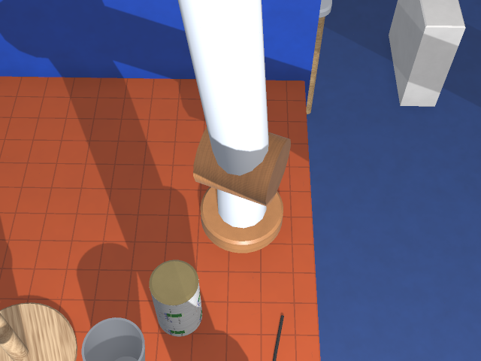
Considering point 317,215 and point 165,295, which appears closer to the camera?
point 165,295

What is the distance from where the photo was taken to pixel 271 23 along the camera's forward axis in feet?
3.63

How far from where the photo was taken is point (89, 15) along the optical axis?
1.10m

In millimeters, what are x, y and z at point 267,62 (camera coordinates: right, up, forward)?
(49, 216, 1185)

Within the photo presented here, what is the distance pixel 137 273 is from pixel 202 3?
1.794 feet

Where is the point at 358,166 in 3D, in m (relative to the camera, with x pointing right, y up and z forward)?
(0.384, 0.045, 2.103)

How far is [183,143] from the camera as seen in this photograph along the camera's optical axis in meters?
1.14

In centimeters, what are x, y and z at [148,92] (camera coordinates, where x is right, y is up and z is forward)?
(-17.1, 16.4, 120.6)

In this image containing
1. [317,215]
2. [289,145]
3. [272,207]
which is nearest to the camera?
[289,145]

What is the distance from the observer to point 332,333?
1788 mm

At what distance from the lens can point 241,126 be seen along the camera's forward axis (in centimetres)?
75.5

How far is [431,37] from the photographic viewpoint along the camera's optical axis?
1.98 meters

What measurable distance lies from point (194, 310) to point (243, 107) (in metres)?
0.32

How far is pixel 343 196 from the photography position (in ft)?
6.69

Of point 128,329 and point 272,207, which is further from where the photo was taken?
point 272,207

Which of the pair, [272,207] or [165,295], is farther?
[272,207]

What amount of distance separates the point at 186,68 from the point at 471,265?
1.15 m

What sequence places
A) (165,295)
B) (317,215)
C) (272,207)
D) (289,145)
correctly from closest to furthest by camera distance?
(165,295) < (289,145) < (272,207) < (317,215)

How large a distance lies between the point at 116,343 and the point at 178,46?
0.54 metres

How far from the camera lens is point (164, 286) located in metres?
0.85

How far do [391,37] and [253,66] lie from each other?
186.3 centimetres

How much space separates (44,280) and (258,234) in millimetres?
334

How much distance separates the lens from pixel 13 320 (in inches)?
37.01
